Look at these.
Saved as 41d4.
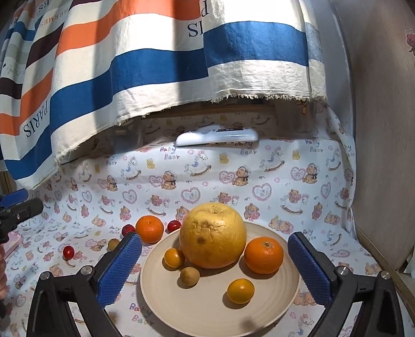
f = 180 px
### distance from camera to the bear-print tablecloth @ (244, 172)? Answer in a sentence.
The distance between the lens and the bear-print tablecloth @ (244, 172) is 0.300 m.

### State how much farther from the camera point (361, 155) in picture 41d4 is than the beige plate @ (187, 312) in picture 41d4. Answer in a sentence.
The camera's distance to point (361, 155) in picture 41d4 is greater than its distance to the beige plate @ (187, 312) in picture 41d4 by 0.093 m.

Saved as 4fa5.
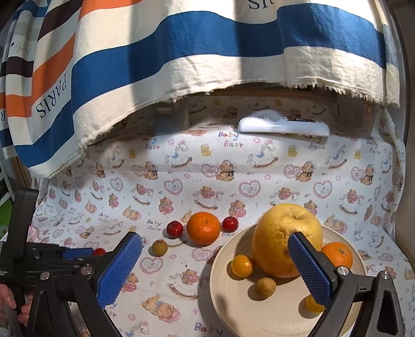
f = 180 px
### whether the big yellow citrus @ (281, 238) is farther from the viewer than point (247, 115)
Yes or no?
no

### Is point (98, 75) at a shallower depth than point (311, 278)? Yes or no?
no

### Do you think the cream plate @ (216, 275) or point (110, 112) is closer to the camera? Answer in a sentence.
Comparing how far the cream plate @ (216, 275) and point (110, 112) are from the camera, the nearer is the cream plate @ (216, 275).

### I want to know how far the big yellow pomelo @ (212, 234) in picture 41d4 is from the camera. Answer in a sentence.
The big yellow pomelo @ (212, 234) in picture 41d4 sits 0.180 m from the camera.

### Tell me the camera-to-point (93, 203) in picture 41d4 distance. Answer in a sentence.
The z-distance from the camera to point (93, 203) in picture 41d4 is 0.348 m.

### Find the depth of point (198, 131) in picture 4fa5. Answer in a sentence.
The distance from the camera to point (198, 131) in picture 4fa5 is 0.274 m.

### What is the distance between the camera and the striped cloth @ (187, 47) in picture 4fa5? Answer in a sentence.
In camera coordinates, the striped cloth @ (187, 47) in picture 4fa5 has a depth of 0.164 m.

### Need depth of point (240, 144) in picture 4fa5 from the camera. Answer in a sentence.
The camera sees point (240, 144) in picture 4fa5 at a depth of 0.251 m.

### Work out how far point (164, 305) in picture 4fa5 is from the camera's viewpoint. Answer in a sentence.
The range from the camera to point (164, 305) in picture 4fa5 is 0.151 m.

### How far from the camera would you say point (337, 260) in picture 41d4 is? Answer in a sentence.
Point (337, 260) in picture 41d4 sits 0.182 m from the camera.

